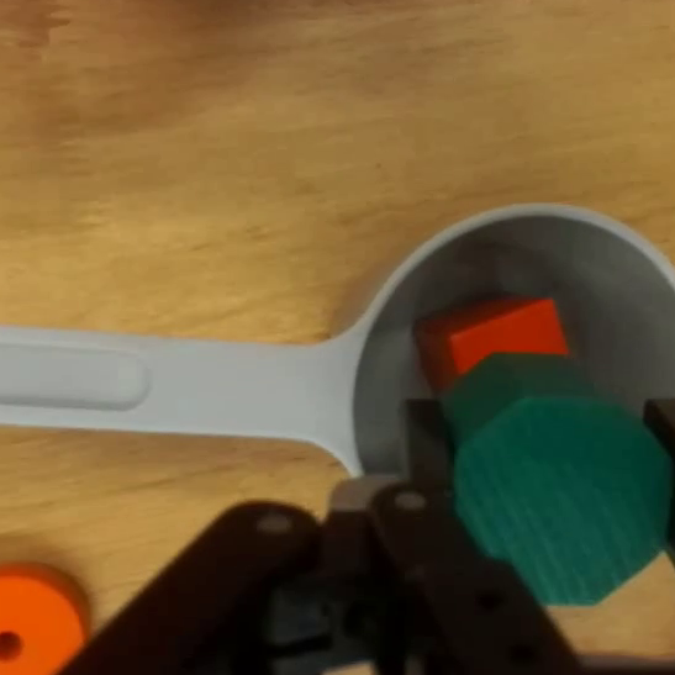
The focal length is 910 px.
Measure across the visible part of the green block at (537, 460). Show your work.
True size: about 4.9 cm
Opposite edges: (456, 379), (644, 567)
Size in pixels = sqrt((644 - 456)^2 + (567 - 379)^2) = 266 px
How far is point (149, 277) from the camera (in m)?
0.228
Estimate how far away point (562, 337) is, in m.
0.219
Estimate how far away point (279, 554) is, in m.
0.111
